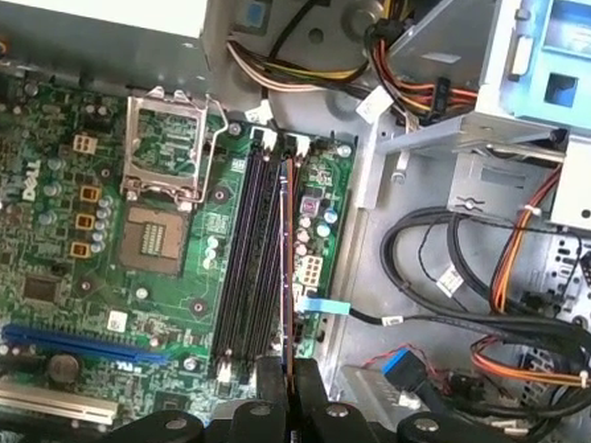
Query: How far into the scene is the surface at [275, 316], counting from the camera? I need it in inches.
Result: 13.5 in
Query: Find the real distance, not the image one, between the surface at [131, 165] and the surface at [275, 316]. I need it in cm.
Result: 13.5 cm
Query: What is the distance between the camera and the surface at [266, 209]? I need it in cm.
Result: 33.6 cm
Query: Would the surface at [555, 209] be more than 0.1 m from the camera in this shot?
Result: yes
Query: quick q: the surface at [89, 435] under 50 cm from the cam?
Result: yes
